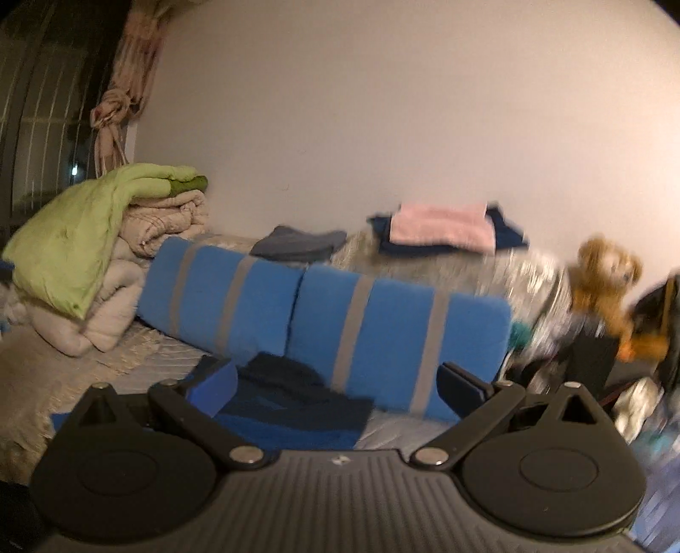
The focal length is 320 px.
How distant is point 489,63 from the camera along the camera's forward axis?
0.81 meters

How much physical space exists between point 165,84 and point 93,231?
1171 millimetres

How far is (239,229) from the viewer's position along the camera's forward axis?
1.31 metres

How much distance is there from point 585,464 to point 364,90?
1235 millimetres

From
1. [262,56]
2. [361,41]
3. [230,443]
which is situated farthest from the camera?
[262,56]

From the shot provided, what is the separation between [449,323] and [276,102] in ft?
3.54

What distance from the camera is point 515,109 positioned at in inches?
32.61

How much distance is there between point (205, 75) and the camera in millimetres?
1233

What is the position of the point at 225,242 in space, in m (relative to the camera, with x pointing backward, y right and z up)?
(-1.183, -0.444, 0.185)

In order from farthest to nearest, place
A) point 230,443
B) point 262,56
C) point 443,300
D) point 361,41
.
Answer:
point 262,56 > point 361,41 > point 443,300 > point 230,443

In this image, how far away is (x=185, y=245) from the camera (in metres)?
1.02

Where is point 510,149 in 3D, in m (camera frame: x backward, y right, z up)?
(-0.876, 0.561, 0.463)

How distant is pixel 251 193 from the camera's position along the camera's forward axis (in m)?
1.26

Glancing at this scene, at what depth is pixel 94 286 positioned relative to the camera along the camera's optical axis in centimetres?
76.0

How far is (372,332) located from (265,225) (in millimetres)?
692

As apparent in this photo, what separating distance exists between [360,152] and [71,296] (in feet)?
3.49

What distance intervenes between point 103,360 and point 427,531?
3.544ft

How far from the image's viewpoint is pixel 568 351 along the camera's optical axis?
1.996 ft

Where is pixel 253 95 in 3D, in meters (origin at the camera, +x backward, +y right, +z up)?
(-1.170, -0.379, 0.848)

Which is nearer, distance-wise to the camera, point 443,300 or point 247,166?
point 443,300

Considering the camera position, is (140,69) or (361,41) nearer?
(361,41)

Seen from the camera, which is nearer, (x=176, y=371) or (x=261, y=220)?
(x=176, y=371)

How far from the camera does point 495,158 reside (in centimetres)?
90.5
